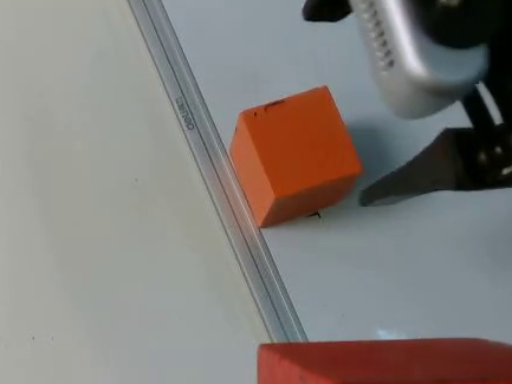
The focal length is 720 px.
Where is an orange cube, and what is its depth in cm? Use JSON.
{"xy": [295, 158], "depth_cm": 36.9}
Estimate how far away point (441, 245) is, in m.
0.418
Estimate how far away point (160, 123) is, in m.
0.430
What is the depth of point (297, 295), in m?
0.402
